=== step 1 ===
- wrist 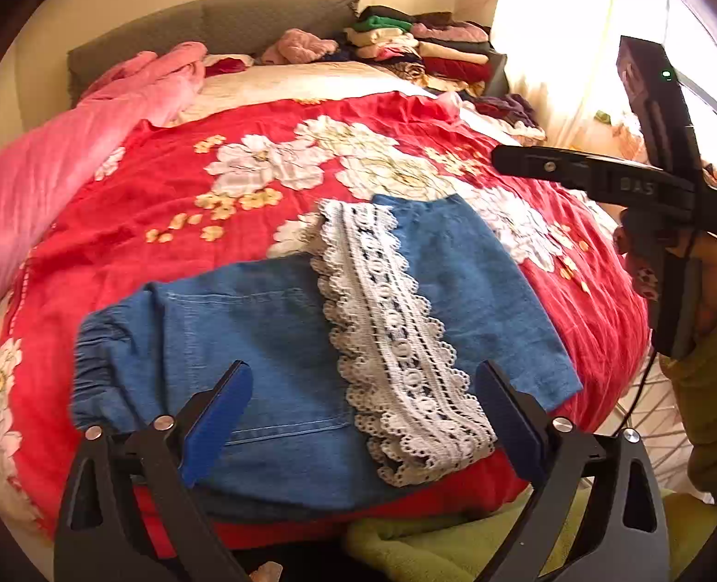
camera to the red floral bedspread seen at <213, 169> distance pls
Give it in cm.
29.7 centimeters
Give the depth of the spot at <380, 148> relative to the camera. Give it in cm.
37.9 centimeters
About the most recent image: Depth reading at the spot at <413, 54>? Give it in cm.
125.0 centimeters
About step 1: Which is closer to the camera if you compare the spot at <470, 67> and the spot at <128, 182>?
the spot at <128, 182>
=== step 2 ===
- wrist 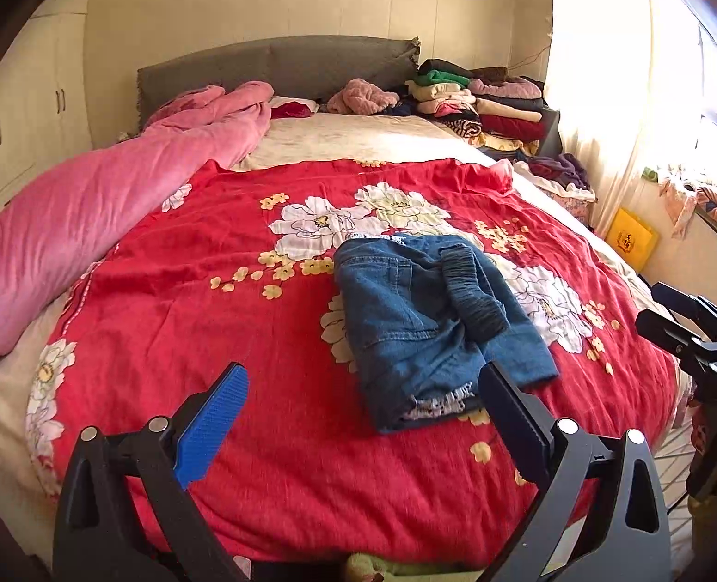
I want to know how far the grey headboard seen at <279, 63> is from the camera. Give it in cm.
145.9 centimeters
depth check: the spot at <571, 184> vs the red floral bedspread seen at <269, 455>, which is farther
the spot at <571, 184>
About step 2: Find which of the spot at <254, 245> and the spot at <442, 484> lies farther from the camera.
the spot at <254, 245>
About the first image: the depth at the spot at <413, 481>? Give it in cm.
11.9 centimeters
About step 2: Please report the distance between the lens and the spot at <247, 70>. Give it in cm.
143.9 centimeters
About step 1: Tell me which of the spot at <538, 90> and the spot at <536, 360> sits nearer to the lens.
the spot at <536, 360>
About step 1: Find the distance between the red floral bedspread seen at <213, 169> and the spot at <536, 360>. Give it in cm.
39.4 centimeters
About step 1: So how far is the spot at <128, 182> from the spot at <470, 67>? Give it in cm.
194.5 centimeters
